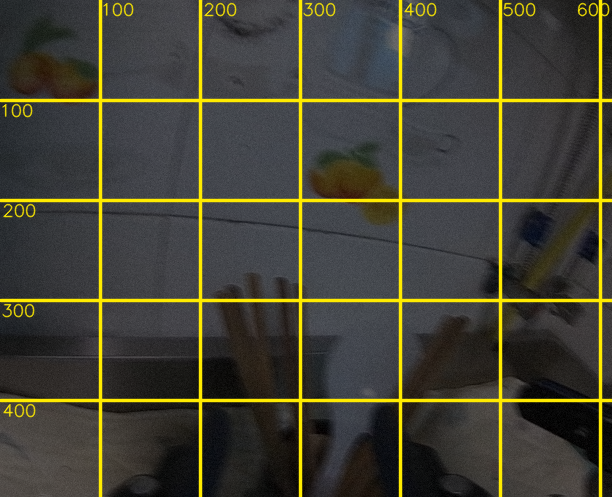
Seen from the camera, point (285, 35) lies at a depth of twenty-two centimetres.
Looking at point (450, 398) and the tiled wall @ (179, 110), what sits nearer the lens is the tiled wall @ (179, 110).
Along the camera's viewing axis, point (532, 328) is fifty-four centimetres out.
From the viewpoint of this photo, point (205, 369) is twenty-nine centimetres away.
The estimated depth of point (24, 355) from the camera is twenty-two centimetres.
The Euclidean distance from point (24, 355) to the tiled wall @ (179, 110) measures twenty-two centimetres.
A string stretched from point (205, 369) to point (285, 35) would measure twenty-seven centimetres.
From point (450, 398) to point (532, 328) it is twenty-four centimetres.
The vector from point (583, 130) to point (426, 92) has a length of twenty centimetres.
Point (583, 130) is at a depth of thirty-one centimetres.
